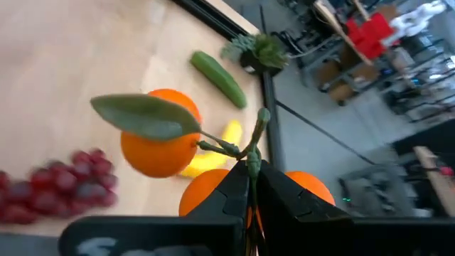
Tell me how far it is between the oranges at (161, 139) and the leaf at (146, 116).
12 millimeters
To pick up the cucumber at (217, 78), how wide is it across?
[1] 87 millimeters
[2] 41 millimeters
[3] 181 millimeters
2
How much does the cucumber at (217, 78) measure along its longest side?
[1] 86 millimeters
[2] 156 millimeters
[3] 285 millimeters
2
